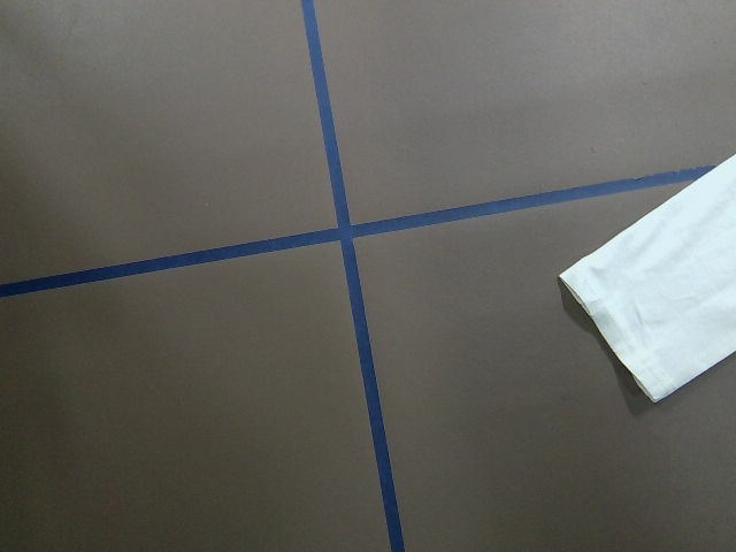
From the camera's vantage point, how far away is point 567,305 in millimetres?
412

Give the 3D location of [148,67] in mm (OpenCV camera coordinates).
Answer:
(-179, -173, 436)

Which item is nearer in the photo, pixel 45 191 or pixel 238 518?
pixel 238 518

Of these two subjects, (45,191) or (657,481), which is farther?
(45,191)

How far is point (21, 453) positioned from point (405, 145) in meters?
0.38

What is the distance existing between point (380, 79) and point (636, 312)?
0.887 ft

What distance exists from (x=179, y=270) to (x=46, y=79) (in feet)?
0.64

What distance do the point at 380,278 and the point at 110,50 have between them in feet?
0.95

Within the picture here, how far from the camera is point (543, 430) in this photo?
15.89 inches

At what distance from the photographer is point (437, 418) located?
15.98 inches

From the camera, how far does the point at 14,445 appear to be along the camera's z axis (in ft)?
1.34

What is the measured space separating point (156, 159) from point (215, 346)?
0.517ft

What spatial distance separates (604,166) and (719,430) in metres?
0.22

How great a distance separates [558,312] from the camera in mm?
412

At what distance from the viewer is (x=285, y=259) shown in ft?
1.38

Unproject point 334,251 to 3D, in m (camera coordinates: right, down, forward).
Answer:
(-0.027, -0.022, 0.419)

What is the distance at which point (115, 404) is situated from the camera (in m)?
0.41

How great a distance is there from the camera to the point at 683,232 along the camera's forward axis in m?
0.41

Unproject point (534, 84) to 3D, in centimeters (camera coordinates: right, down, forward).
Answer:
(13.3, -15.6, 42.8)

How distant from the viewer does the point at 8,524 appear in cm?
40.4
